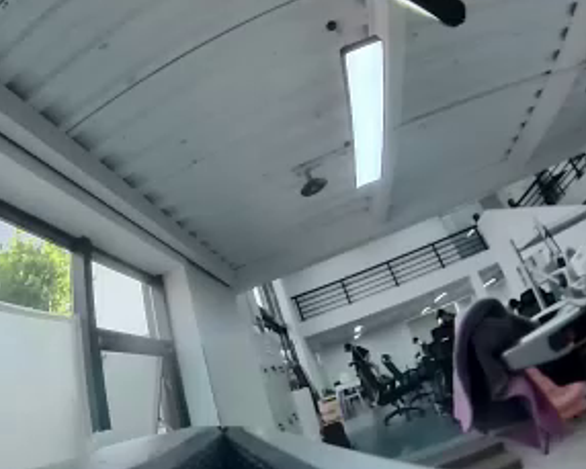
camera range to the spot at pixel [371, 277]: 199in
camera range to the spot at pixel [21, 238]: 53in
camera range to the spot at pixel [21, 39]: 37in
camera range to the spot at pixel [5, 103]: 40in
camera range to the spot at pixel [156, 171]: 78in
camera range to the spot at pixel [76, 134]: 58in
